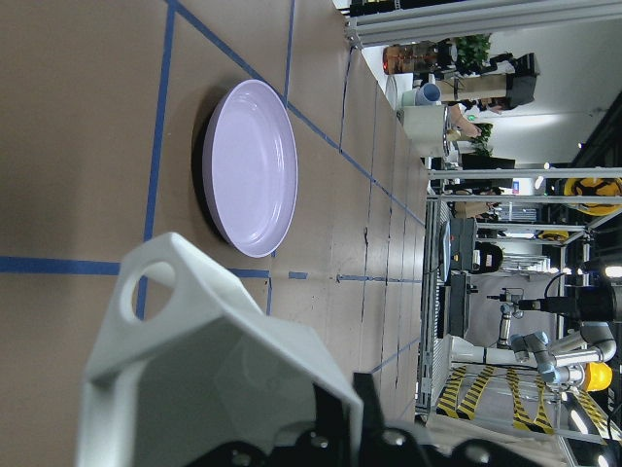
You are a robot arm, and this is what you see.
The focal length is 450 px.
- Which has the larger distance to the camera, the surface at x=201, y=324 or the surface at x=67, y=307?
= surface at x=67, y=307
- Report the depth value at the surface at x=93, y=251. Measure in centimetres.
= 33.1
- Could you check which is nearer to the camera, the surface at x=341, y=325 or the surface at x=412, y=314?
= surface at x=341, y=325
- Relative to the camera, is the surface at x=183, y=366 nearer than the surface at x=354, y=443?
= no
